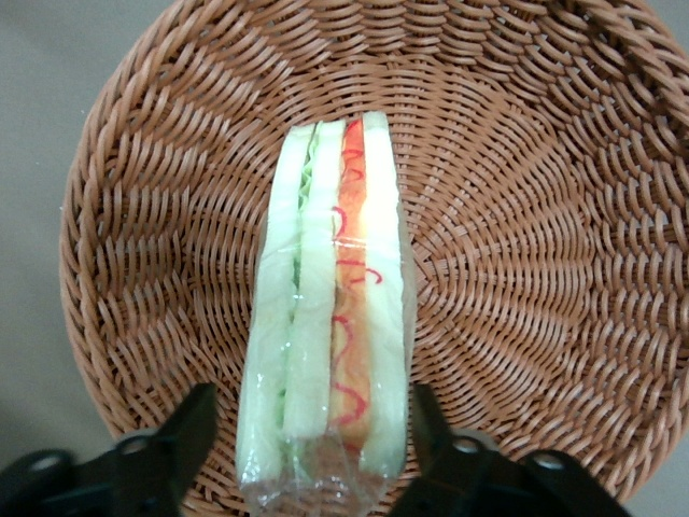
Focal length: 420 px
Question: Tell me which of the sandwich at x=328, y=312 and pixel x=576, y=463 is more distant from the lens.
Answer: sandwich at x=328, y=312

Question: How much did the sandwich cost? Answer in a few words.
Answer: Can't tell from the photo.

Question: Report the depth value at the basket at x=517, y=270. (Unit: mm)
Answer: 219

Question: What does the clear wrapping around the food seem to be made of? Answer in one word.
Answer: Plastic

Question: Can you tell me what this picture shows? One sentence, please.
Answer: A wrapped sandwich with green and orange-red fillings is in or above a round brown woven basket, with two black gripper fingers at the bottom of the view.

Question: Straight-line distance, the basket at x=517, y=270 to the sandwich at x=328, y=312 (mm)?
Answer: 129

